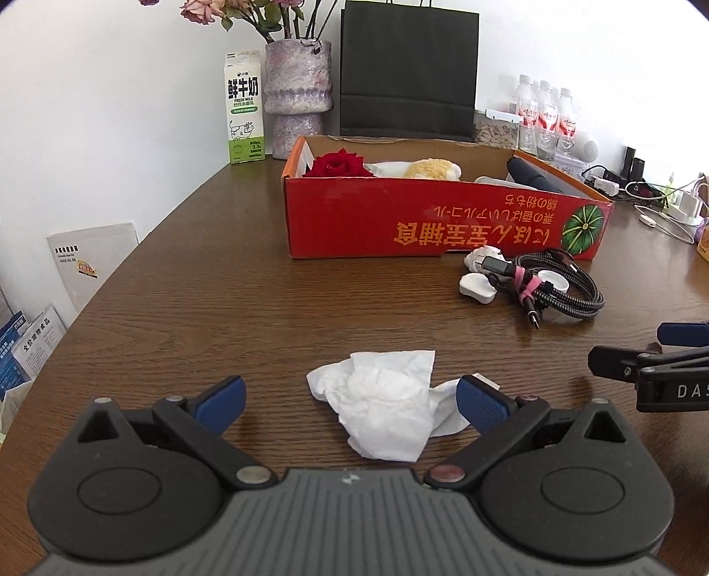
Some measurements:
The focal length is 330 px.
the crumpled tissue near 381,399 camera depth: 14.2 centimeters
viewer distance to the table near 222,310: 22.5 centimeters
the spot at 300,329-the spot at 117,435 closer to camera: the spot at 117,435
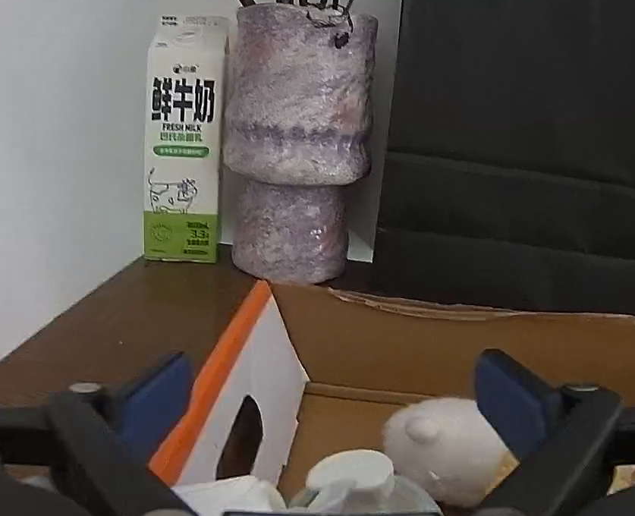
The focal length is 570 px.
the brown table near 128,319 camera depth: 42.4 centimeters
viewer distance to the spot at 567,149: 43.6 centimeters
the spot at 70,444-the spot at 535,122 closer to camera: the spot at 70,444
